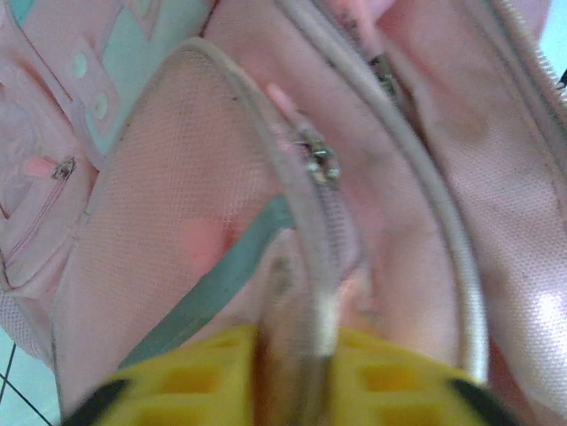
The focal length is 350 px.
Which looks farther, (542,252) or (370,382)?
(542,252)

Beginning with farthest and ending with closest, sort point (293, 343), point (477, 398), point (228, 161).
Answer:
point (228, 161), point (293, 343), point (477, 398)

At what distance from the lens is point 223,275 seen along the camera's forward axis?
4.33 inches

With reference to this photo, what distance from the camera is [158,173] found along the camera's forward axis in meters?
0.134

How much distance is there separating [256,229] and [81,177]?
0.535ft

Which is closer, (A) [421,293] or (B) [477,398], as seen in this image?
(B) [477,398]

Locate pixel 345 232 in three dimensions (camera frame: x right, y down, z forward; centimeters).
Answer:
(1.9, 0.5, 10.1)

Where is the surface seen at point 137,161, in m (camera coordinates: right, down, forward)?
(-0.058, -0.021, 0.141)

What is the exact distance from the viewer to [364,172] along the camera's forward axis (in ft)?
0.347

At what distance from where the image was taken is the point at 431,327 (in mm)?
96

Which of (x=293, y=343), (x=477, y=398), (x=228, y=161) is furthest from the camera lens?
(x=228, y=161)

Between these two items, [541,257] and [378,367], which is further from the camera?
[541,257]

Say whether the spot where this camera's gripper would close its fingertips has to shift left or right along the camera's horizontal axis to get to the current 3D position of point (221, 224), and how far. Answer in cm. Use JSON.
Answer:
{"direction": "left", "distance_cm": 2.1}

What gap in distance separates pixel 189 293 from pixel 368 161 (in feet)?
0.241

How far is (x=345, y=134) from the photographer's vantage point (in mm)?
106

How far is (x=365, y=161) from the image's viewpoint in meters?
0.105

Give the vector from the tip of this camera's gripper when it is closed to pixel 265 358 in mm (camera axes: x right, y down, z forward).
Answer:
(-6, 4, -1)

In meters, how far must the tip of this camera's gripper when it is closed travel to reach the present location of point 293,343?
0.005

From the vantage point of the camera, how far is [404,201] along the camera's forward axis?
10.1 centimetres

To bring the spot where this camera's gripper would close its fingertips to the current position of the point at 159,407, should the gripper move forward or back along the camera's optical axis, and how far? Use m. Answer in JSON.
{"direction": "back", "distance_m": 0.035}

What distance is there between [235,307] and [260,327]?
0.012 metres

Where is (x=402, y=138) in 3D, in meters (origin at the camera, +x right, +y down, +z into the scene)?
(0.035, -0.022, 0.101)

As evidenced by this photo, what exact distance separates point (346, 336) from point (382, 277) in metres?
0.027

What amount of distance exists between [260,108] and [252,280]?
51 millimetres

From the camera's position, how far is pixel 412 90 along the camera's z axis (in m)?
0.107

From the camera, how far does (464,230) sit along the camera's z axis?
9.9cm

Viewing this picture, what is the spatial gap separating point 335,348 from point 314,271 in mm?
20
